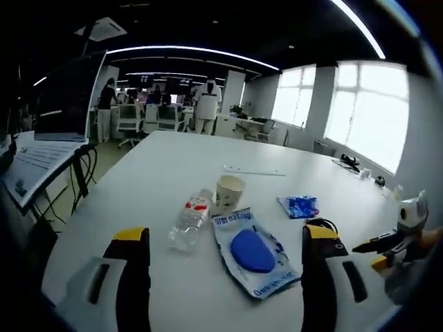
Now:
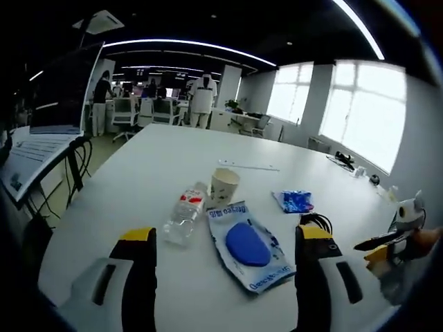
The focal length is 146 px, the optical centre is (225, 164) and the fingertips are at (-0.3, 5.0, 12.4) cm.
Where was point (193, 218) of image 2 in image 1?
[198, 226]
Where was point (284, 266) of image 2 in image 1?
[288, 272]
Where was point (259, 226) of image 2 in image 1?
[264, 232]
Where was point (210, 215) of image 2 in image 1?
[215, 222]
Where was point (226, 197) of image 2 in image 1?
[231, 204]
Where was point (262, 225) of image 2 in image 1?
[267, 231]
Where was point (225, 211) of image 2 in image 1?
[231, 218]
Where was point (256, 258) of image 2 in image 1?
[261, 264]
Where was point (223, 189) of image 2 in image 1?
[228, 196]
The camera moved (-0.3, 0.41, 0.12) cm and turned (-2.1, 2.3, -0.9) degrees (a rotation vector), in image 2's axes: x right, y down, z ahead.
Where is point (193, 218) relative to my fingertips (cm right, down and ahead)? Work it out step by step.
In image 1: (198, 226)
Lens distortion: small
With the camera's turn undone = (198, 226) rotated by (2.1, -2.3, 0.9) degrees = (191, 220)
Parallax in x = 191 − 193 = -2 px, too small to triangulate
Estimated depth ≈ 24.7 cm
Right of the camera ≈ -5.8 cm
Down from the camera ≈ 9.9 cm
From the fingertips = (right, down, depth) − fingertips = (-5.8, 9.9, 24.7) − (-0.3, 5.0, 12.4) = (-5.5, 4.9, 12.3) cm
Is that point where the fingertips would close? no
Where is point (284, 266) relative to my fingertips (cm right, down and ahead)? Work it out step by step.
In image 1: (288, 272)
Lens distortion: too large to triangulate
Estimated depth ≈ 20.4 cm
Right of the camera ≈ 10.7 cm
Down from the camera ≈ 18.9 cm
From the fingertips = (right, down, depth) − fingertips = (10.7, 18.9, 20.4) − (-0.3, 5.0, 12.4) = (11.0, 13.9, 8.0) cm
Is that point where the fingertips would close? no
